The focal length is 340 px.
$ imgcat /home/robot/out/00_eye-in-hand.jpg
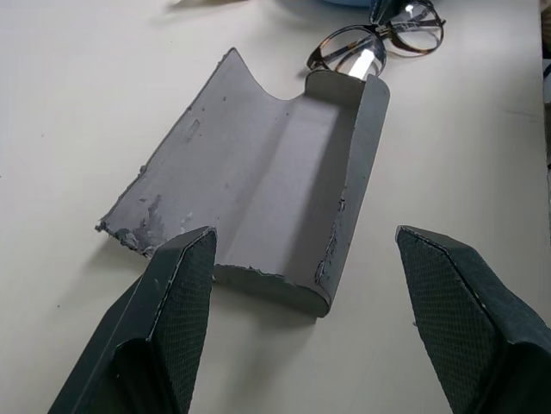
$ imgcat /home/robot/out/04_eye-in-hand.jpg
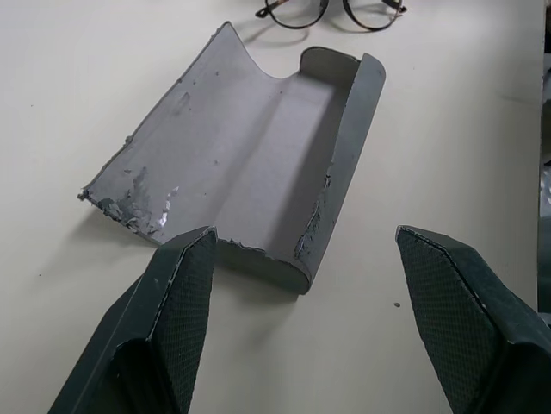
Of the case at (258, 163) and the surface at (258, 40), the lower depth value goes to the case at (258, 163).
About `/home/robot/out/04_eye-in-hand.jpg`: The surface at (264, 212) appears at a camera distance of 19.2 cm.
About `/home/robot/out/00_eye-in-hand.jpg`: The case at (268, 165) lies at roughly 22.5 cm from the camera.
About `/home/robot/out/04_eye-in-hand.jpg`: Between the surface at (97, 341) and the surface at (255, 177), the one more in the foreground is the surface at (97, 341).
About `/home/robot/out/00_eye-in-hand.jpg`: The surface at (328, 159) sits 22.2 cm from the camera.
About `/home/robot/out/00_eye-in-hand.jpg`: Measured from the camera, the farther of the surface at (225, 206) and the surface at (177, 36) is the surface at (177, 36).
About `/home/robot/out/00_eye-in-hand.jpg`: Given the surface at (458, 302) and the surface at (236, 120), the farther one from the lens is the surface at (236, 120).
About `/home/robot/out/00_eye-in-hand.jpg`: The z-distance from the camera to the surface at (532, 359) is 5.6 cm.
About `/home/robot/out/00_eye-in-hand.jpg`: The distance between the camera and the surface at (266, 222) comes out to 19.9 cm.
